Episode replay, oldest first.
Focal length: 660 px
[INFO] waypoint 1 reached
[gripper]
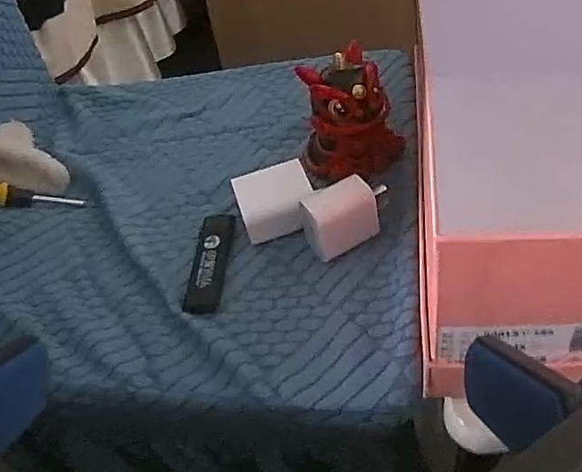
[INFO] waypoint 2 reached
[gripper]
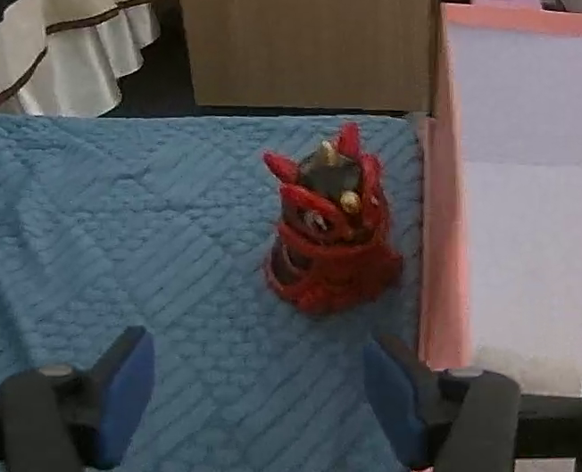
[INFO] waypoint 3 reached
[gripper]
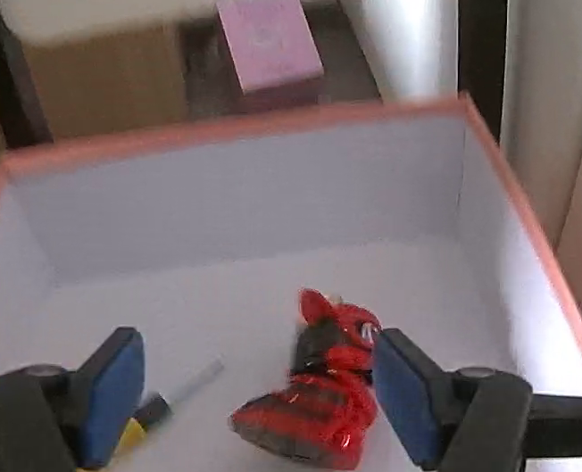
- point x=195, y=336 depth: 16.8 inches
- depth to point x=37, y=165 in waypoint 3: 15.5 inches
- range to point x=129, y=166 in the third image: 15.9 inches
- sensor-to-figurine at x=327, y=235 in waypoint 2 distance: 12.5 inches
